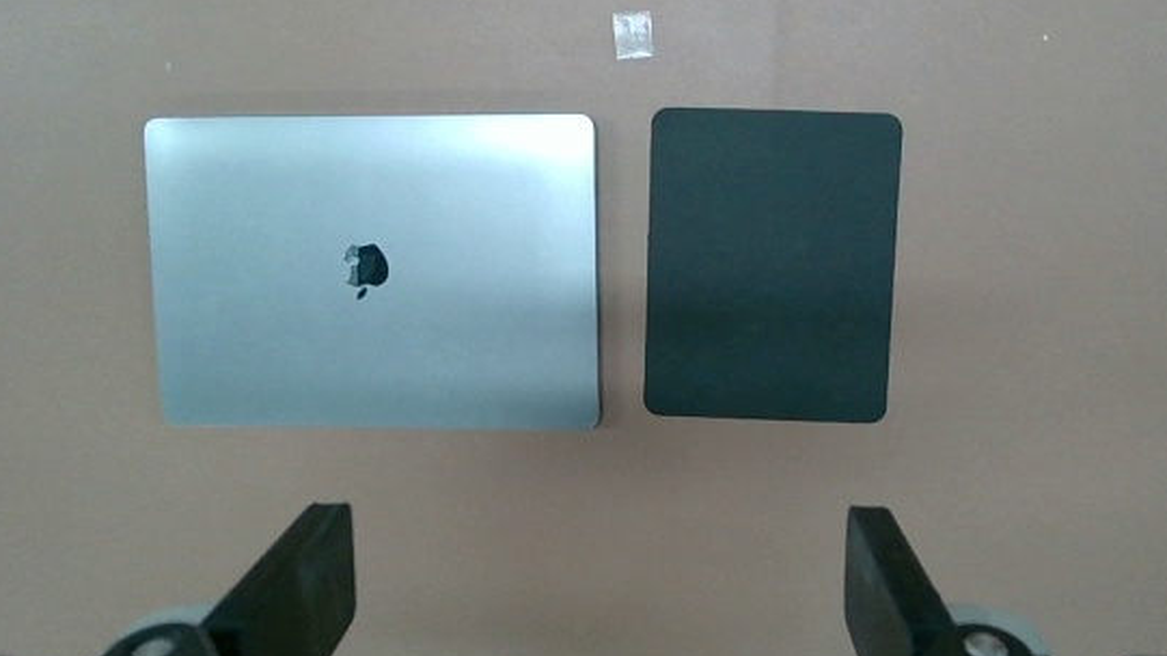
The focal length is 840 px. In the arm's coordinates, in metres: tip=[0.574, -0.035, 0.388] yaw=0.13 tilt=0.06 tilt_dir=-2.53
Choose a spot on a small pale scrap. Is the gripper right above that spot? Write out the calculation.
Small pale scrap: at (630, 26)
Where the gripper would land: (672, 233)
Offset right in the image ≈ -0.025 m
Offset up in the image ≈ 0.136 m
Image right, in the arm's axes = (cos(yaw), sin(yaw)) = (cos(0.13), sin(0.13)) = (0.992, 0.130)
Image up, in the arm's axes = (-sin(yaw), cos(yaw)) = (-0.130, 0.992)
Move = offset right · image right + offset up · image up = -0.025 · (0.992, 0.130) + 0.136 · (-0.130, 0.992) = (-0.042, 0.132) m
Goal = tip + move = (0.574, -0.035) + (-0.042, 0.132) = (0.532, 0.097) m
Distance to move = √((-0.042)² + 0.132²) = 0.139 m
Lined up (within 0.02 m)? 0.139 ≥ 0.02, so no
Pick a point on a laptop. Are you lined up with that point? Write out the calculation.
Laptop: at (361, 270)
Where the gripper would land: (672, 233)
Offset right in the image ≈ -0.210 m
Offset up in the image ≈ -0.022 m
Image right, in the arm's axes = (cos(yaw), sin(yaw)) = (cos(0.13), sin(0.13)) = (0.992, 0.130)
Image up, in the arm's axes = (-sin(yaw), cos(yaw)) = (-0.130, 0.992)
Move = offset right · image right + offset up · image up = -0.210 · (0.992, 0.130) + (-0.022) · (-0.130, 0.992) = (-0.205, -0.049) m
Goal = tip + move = (0.574, -0.035) + (-0.205, -0.049) = (0.369, -0.084) m
Distance to move = √((-0.205)² + (-0.049)²) = 0.211 m
Lined up (within 0.02 m)? 0.211 ≥ 0.02, so no
